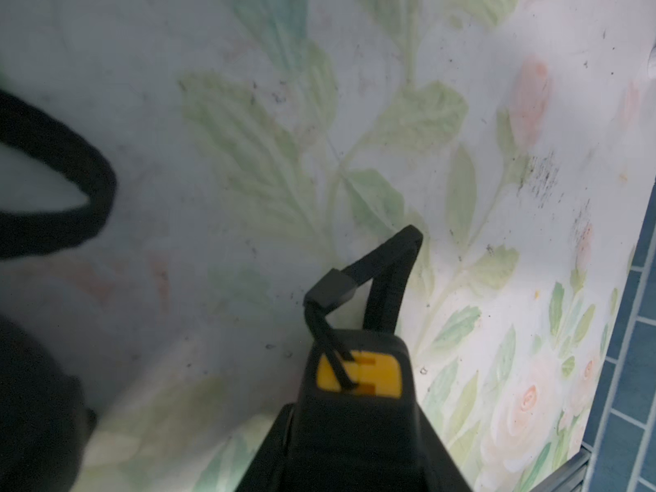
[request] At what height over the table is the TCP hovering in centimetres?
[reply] About 2.3 centimeters.
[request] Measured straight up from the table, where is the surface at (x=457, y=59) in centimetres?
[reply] About 0.0 centimeters.
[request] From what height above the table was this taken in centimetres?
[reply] About 9.2 centimeters.
